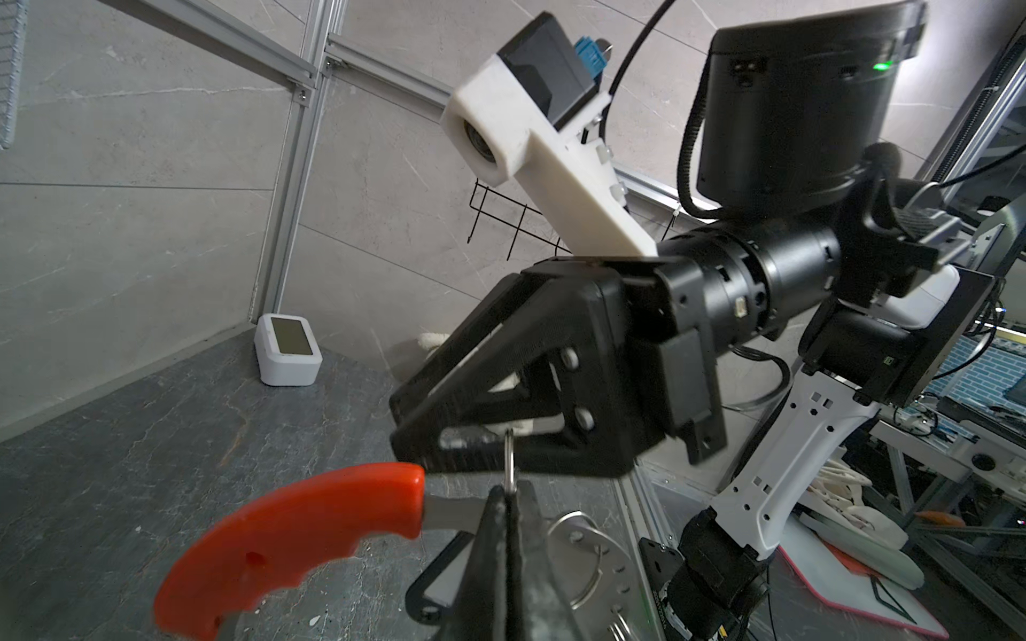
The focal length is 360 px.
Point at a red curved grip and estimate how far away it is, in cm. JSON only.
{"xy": [304, 526], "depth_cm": 9.3}
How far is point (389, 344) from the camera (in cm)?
74.1
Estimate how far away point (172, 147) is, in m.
0.44
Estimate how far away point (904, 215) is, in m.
0.15
